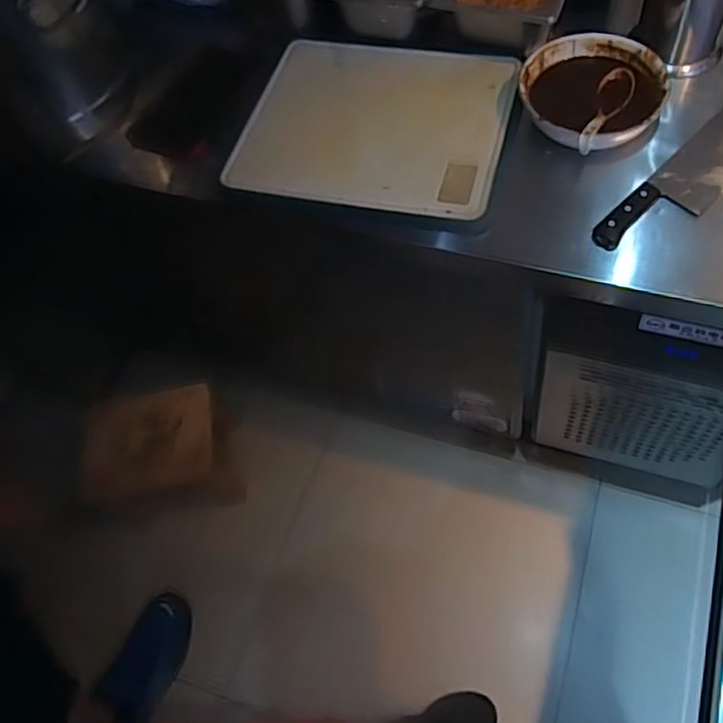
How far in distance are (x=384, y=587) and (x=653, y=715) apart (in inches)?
22.43

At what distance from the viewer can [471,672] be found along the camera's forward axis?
1.362m

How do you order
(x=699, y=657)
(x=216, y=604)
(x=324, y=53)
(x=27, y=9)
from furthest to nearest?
(x=216, y=604) > (x=699, y=657) > (x=324, y=53) > (x=27, y=9)

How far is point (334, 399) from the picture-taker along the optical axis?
154.5cm

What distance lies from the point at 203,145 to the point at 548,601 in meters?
1.058

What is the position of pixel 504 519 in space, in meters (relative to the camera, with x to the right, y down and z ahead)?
(0.313, 0.335, 1.417)

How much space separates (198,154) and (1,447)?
1125 millimetres

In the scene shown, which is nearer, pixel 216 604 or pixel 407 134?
pixel 407 134

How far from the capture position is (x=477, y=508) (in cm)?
145.0

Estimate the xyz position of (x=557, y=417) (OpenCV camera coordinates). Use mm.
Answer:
(347, 97, 1136)

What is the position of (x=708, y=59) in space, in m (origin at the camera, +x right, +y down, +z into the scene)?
(0.478, -0.416, 0.822)

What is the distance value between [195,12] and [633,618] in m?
1.344

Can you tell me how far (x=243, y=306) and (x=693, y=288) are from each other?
1106 millimetres

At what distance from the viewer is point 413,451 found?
1.510 meters

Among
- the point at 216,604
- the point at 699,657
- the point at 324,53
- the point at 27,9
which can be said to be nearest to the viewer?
the point at 27,9

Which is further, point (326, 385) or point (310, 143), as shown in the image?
point (326, 385)

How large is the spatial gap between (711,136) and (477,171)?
0.307 meters

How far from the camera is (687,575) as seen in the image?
126.6 centimetres

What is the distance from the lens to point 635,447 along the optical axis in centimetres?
112.1

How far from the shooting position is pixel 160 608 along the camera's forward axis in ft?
4.553

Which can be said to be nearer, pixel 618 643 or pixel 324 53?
pixel 324 53

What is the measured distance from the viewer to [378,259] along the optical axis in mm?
1499

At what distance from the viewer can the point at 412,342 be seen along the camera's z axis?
4.877ft
